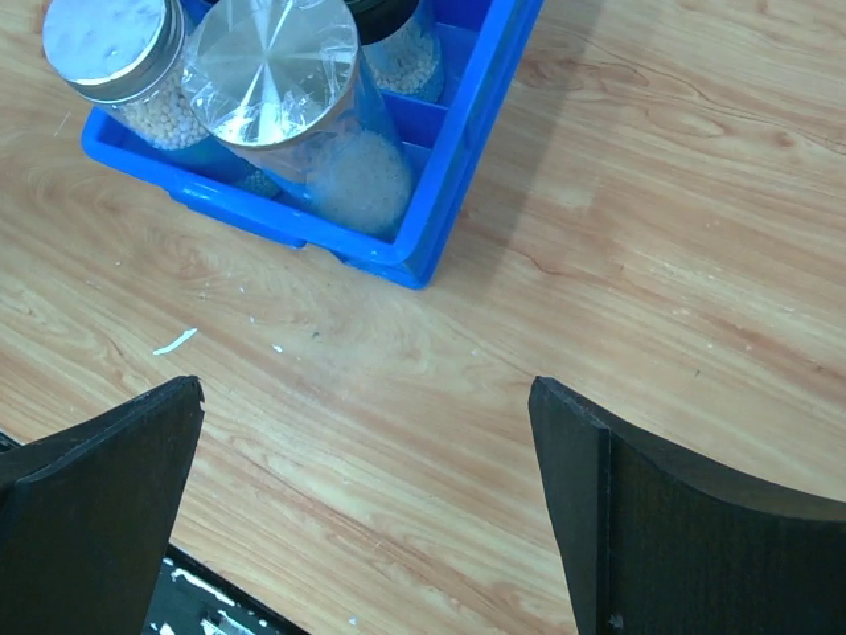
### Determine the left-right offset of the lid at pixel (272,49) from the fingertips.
1.4 in to the left

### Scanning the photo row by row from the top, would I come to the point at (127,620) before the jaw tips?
No

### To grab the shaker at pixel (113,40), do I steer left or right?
Left

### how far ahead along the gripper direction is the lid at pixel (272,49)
~4.8 in

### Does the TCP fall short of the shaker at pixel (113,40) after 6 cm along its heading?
Yes

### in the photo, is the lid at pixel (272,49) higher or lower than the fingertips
Higher

